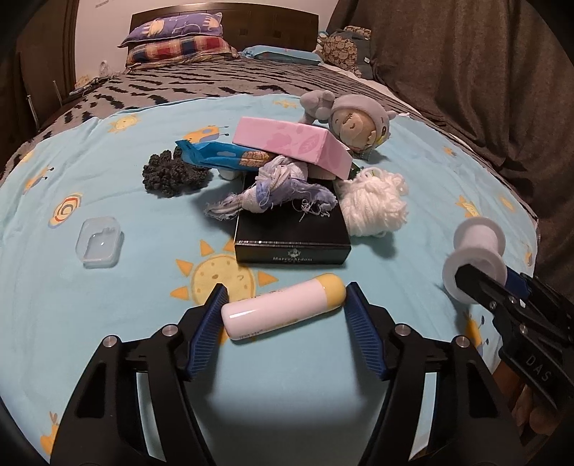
To grasp the white tube, the gripper must open about two centimetres.
Seen from the camera, the white tube lies at a depth of ten centimetres.
Along the camera's viewing axis, the black box is thirteen centimetres out.
The distance between the camera and the blue sheet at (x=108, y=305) comes out to ten centimetres.
